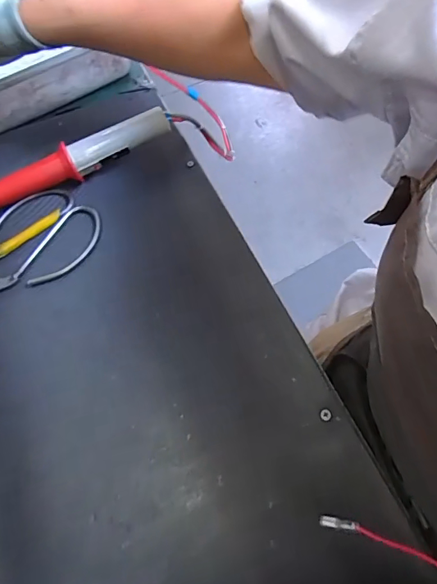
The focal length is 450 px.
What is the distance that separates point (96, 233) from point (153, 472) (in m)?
0.21

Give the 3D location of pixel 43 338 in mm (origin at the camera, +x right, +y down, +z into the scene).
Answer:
(-145, 34, 402)

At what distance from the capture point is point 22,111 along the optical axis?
499 millimetres

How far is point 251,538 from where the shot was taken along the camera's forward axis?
330mm

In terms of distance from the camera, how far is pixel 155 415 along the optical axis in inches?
14.56

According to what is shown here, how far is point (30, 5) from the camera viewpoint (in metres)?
0.34

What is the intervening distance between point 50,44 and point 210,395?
330 millimetres

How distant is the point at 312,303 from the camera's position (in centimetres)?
117.7

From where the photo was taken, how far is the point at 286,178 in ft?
4.53

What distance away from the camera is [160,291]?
0.41m

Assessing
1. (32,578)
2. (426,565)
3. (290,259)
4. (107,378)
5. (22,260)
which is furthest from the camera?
(290,259)

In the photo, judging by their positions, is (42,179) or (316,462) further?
(42,179)

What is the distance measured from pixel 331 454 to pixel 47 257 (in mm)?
297

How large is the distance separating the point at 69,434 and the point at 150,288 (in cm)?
12.6

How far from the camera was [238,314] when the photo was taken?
396mm

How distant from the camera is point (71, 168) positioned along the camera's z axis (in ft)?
1.48

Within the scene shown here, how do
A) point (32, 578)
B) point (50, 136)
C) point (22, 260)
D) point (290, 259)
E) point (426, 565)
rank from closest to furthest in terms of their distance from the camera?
point (426, 565)
point (32, 578)
point (22, 260)
point (50, 136)
point (290, 259)

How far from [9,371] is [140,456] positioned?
5.08 inches

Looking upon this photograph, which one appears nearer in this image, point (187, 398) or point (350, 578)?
point (350, 578)

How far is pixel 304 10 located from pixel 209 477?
0.33 m

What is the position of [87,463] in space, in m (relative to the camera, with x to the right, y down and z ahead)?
(-0.092, 0.117, 0.362)

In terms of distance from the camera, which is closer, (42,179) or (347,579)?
(347,579)

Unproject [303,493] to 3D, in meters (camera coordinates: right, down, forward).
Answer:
(0.060, 0.133, 0.339)
